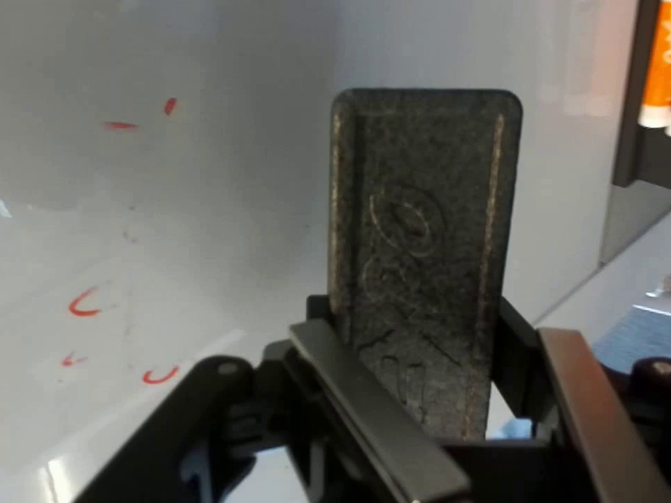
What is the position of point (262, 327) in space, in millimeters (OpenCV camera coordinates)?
(-35, 37, 243)

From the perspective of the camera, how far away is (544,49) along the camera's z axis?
290 mm

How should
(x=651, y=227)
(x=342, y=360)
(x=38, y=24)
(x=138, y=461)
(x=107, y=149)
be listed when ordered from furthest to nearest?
(x=651, y=227), (x=107, y=149), (x=38, y=24), (x=342, y=360), (x=138, y=461)

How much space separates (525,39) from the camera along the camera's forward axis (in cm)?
27.6

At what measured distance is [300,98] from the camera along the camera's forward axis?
0.667ft

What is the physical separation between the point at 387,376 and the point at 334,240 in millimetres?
45

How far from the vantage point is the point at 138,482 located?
0.08 meters

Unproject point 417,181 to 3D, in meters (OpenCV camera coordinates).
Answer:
(0.021, -0.018, 0.134)

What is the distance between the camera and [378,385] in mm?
103

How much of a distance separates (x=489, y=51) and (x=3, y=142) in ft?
0.72

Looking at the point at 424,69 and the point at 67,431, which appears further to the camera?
the point at 424,69

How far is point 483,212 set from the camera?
137 millimetres

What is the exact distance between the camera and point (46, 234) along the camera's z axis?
167 millimetres

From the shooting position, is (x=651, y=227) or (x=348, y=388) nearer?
(x=348, y=388)

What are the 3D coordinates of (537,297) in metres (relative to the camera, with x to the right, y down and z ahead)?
(0.169, 0.039, 0.437)

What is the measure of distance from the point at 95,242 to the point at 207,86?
0.07m

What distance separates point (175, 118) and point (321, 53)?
2.53 inches

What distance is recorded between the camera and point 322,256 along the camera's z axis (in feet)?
0.81

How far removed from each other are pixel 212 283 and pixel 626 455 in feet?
0.54

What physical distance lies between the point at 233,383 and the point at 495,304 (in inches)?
3.05

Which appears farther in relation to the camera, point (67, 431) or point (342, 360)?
point (67, 431)

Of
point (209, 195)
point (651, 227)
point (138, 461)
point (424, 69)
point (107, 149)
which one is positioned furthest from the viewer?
point (651, 227)

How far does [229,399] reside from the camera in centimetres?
10.3
